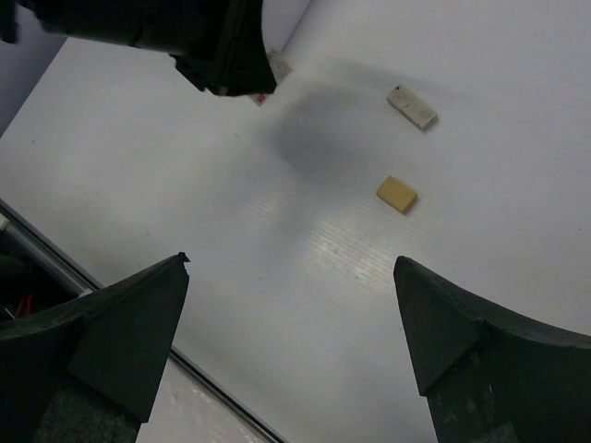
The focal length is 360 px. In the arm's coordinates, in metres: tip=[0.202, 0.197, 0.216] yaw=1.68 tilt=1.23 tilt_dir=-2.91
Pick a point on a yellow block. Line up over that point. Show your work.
Yellow block: pixel (397, 194)
Going straight down, the gripper lands at: (375, 309)
Error right in the picture ~ 0.029 m
Error up in the picture ~ 0.102 m
Picture right, in the arm's axes = (cos(yaw), sin(yaw)) = (cos(1.68), sin(1.68)) = (-0.109, 0.994)
Picture up, in the arm's axes = (-sin(yaw), cos(yaw)) = (-0.994, -0.109)
Move = error right * picture right + error up * picture up = 0.029 * (-0.109, 0.994) + 0.102 * (-0.994, -0.109) = (-0.105, 0.018) m
Target = tip + move = (0.202, 0.197) + (-0.105, 0.018) = (0.097, 0.215) m
Distance to move = sqrt((-0.105)**2 + 0.018**2) = 0.107 m
Lined up to begin with (within 0.02 m)? 0.107 >= 0.02, so no
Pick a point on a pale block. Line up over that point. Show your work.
Pale block: pixel (413, 106)
Going straight down, the gripper lands at: (375, 309)
Error right in the picture ~ 0.052 m
Error up in the picture ~ 0.192 m
Picture right, in the arm's axes = (cos(yaw), sin(yaw)) = (cos(1.68), sin(1.68)) = (-0.109, 0.994)
Picture up, in the arm's axes = (-sin(yaw), cos(yaw)) = (-0.994, -0.109)
Move = error right * picture right + error up * picture up = 0.052 * (-0.109, 0.994) + 0.192 * (-0.994, -0.109) = (-0.197, 0.031) m
Target = tip + move = (0.202, 0.197) + (-0.197, 0.031) = (0.005, 0.228) m
Distance to move = sqrt((-0.197)**2 + 0.031**2) = 0.199 m
Lined up to begin with (within 0.02 m)? 0.199 >= 0.02, so no
